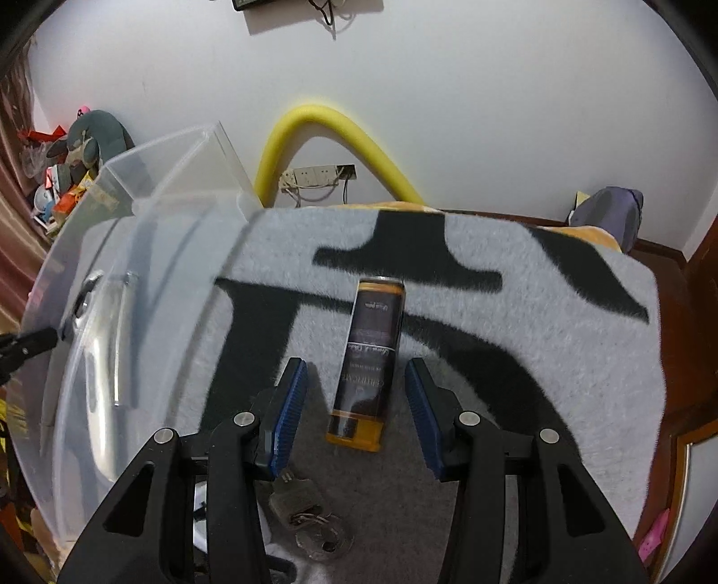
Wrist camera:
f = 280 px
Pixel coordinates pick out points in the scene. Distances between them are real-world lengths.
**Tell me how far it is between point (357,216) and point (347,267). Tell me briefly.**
It's about 3.9 centimetres.

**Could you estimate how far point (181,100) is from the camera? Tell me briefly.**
71.4 centimetres, roughly.

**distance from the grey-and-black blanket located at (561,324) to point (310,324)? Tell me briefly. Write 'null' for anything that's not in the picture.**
roughly 13.5 centimetres

